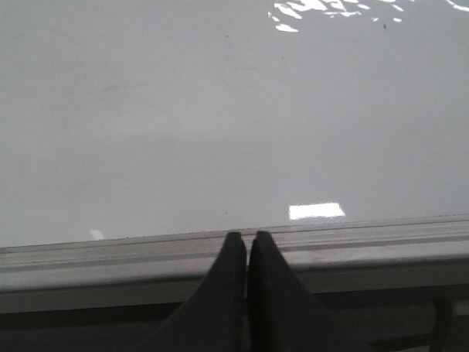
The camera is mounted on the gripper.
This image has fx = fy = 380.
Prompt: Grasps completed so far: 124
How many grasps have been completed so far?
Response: 124 grasps

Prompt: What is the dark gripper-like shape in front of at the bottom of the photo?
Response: the edge of the pale surface

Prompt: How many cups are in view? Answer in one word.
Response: Zero

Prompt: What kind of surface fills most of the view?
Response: a plain whitish flat surface

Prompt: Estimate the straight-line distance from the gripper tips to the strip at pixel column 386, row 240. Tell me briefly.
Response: roughly 9.1 centimeters

